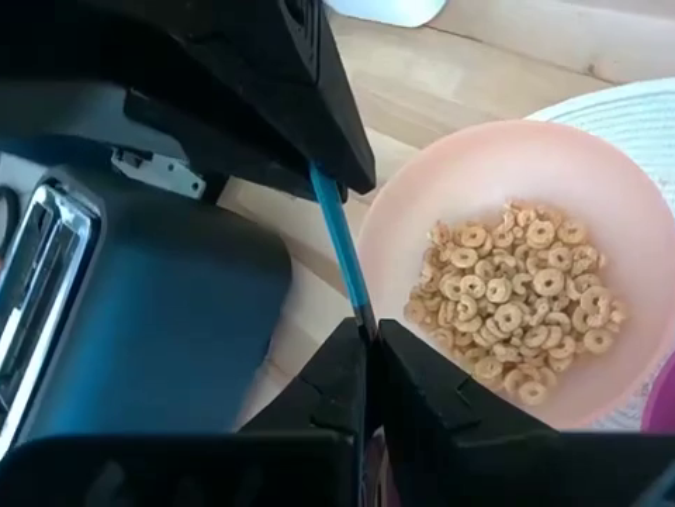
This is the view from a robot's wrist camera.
**Question:** how far away is the spot at 671,223 from the spot at 130,364
(in cm)
**Answer:** roughly 31.0 centimeters

**Question:** distance camera the spot at 56,57
(in cm)
**Answer:** roughly 6.4 centimeters

**Question:** What's the range from the camera to the spot at 303,126 in cm?
**Answer:** roughly 8.2 centimeters

**Question:** Find the distance between the spot at 231,254 and the camera. (in cm)
**Answer:** roughly 33.2 centimeters

**Question:** Does the spot at 591,409 fall at a range of less than 50 centimeters from the camera? Yes or no?
**Answer:** yes

**Question:** What distance is there between the spot at 303,126 and the spot at 591,409 in cm?
**Answer:** roughly 20.6 centimeters

